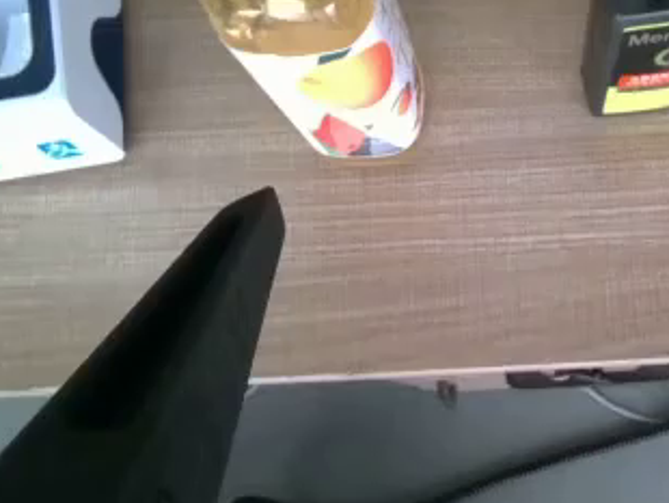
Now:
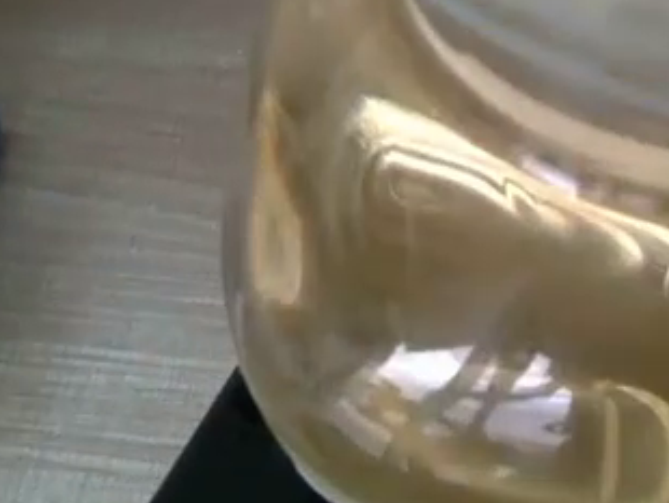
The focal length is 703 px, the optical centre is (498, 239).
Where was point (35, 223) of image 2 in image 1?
[154, 36]
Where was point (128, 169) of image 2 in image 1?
[191, 3]
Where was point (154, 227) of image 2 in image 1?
[211, 29]
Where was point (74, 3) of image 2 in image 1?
out of view
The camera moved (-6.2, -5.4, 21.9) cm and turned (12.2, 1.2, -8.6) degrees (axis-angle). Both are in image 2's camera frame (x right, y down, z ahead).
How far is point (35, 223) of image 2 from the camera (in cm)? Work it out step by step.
In image 1: (154, 36)
Lens distortion: small
With the camera's turn undone = (154, 36) rotated by (-12.2, -1.2, 8.6) degrees = (174, 141)
Disparity in x = 174 - 35 = 139 px
Pixels from centre = 174 - 498 = -324 px
Depth = (focal length × move right - pixels from centre × move ahead) / disparity = (703 × (-6.2) - (-324) × 21.9) / 139 = (-4358.6 - (-7095.6)) / 139 = 2737 / 139 = 19.7 cm
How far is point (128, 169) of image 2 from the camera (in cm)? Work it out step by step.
In image 1: (191, 3)
Lens distortion: small
With the camera's turn undone = (191, 3) rotated by (-12.2, -1.2, 8.6) degrees = (216, 117)
Disparity in x = 216 - 128 = 88 px
Pixels from centre = 216 - 498 = -282 px
Depth = (focal length × move right - pixels from centre × move ahead) / disparity = (703 × (-6.2) - (-282) × 21.9) / 88 = (-4358.6 - (-6175.8)) / 88 = 1817.2 / 88 = 20.7 cm
